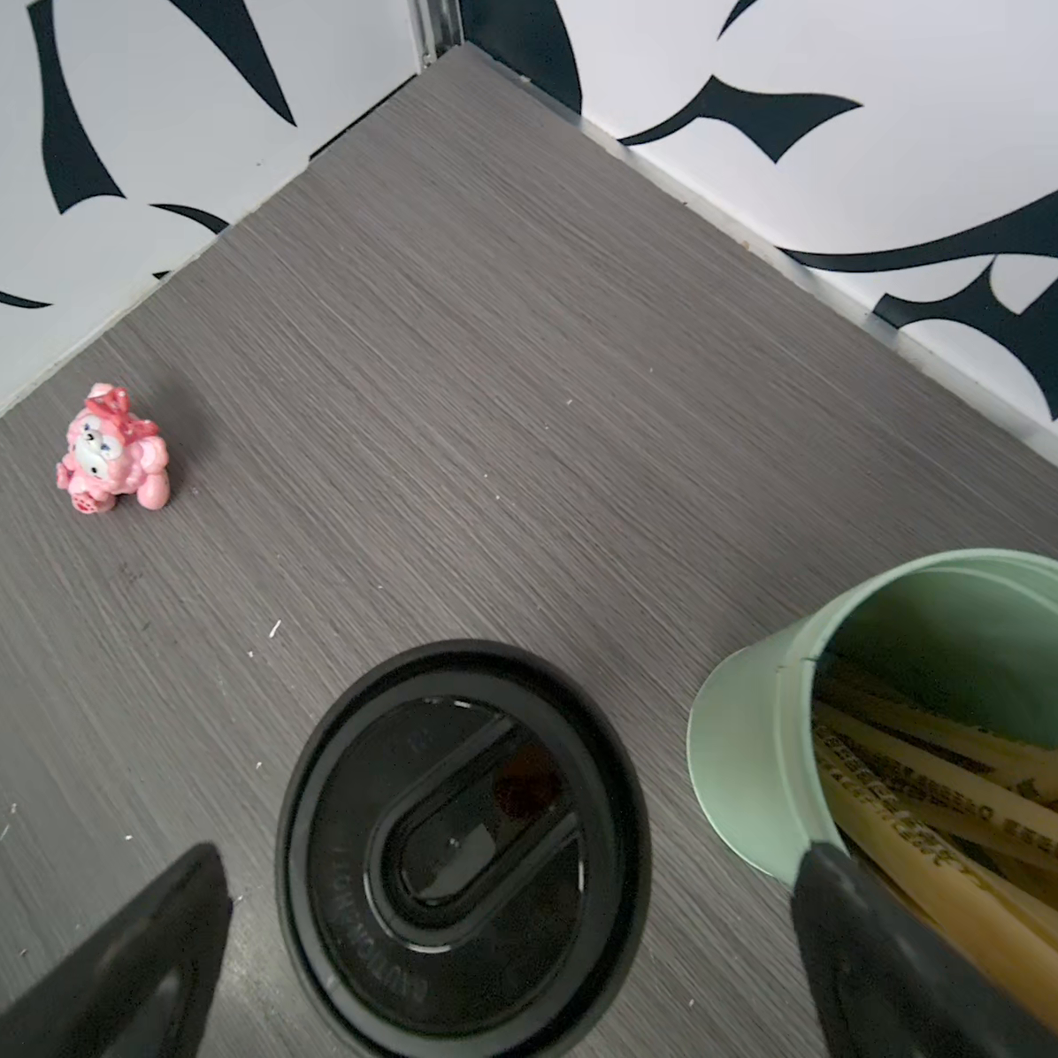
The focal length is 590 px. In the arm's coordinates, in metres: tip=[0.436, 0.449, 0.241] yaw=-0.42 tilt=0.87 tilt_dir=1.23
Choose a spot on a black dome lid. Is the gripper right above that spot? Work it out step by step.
Black dome lid: at (462, 847)
Going straight down, the gripper lands at: (538, 853)
Gap right in the image ≈ -0.017 m
Gap up in the image ≈ 0.000 m
Image right, in the arm's axes = (cos(yaw), sin(yaw)) = (cos(-0.42), sin(-0.42)) = (0.913, -0.408)
Image up, in the arm's axes = (-sin(yaw), cos(yaw)) = (0.408, 0.913)
Move = gap right · image right + gap up · image up = -0.017 · (0.913, -0.408) + 0.000 · (0.408, 0.913) = (-0.016, 0.007) m
Target = tip + move = (0.436, 0.449) + (-0.016, 0.007) = (0.420, 0.456) m
Distance to move = √((-0.016)² + 0.007²) = 0.017 m
Lined up (within 0.02 m)? 0.017 < 0.02, so yes
